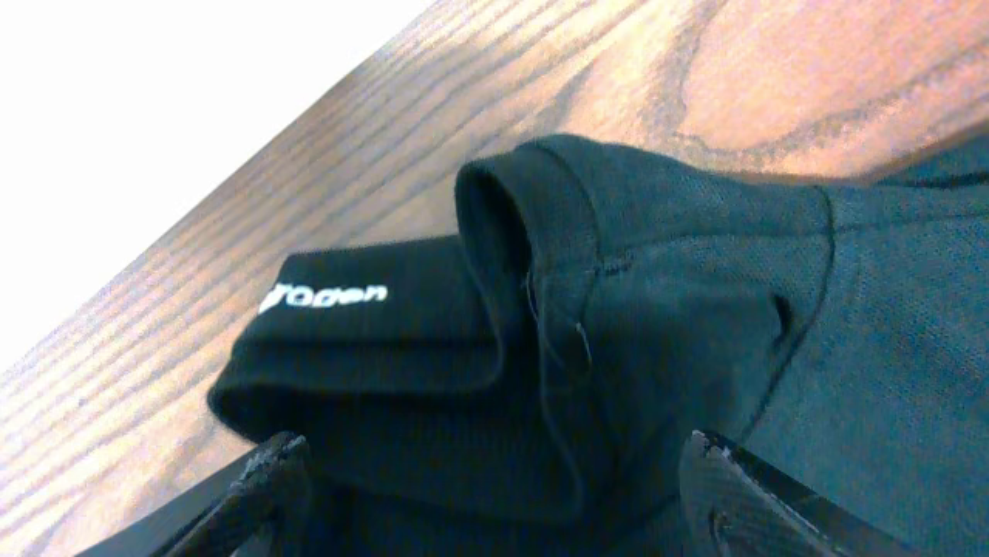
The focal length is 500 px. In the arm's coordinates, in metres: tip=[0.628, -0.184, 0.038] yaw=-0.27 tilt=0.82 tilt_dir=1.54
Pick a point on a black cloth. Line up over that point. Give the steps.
Black cloth: pixel (674, 300)
Going straight down, the gripper lands at: (523, 456)
Gap right in the image ≈ 0.037 m
Gap up in the image ≈ 0.035 m
Image right, in the arm's axes = (cos(yaw), sin(yaw)) = (cos(-0.27), sin(-0.27)) = (0.964, -0.267)
Image up, in the arm's axes = (-sin(yaw), cos(yaw)) = (0.267, 0.964)
Move = gap right · image right + gap up · image up = 0.037 · (0.964, -0.267) + 0.035 · (0.267, 0.964) = (0.045, 0.024) m
Goal = tip + move = (0.628, -0.184) + (0.045, 0.024) = (0.673, -0.160) m
Distance to move = √(0.045² + 0.024²) = 0.051 m
Lined up to begin with (within 0.02 m)? 0.051 ≥ 0.02, so no
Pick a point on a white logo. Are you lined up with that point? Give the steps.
White logo: pixel (300, 296)
Going straight down, the gripper lands at: (523, 456)
Gap right in the image ≈ -0.060 m
Gap up in the image ≈ 0.040 m
Image right, in the arm's axes = (cos(yaw), sin(yaw)) = (cos(-0.27), sin(-0.27)) = (0.964, -0.267)
Image up, in the arm's axes = (-sin(yaw), cos(yaw)) = (0.267, 0.964)
Move = gap right · image right + gap up · image up = -0.060 · (0.964, -0.267) + 0.040 · (0.267, 0.964) = (-0.047, 0.055) m
Goal = tip + move = (0.628, -0.184) + (-0.047, 0.055) = (0.581, -0.129) m
Distance to move = √((-0.047)² + 0.055²) = 0.072 m
Lined up (within 0.02 m)? 0.072 ≥ 0.02, so no
